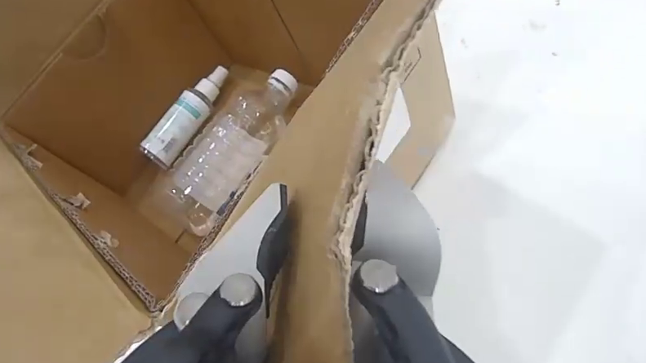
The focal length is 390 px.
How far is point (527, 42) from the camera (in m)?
0.35
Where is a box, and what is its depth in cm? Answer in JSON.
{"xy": [72, 45], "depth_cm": 35.6}
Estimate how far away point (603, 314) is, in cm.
23.7
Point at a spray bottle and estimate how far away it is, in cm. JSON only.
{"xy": [184, 117], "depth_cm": 42.2}
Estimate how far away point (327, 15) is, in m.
0.30
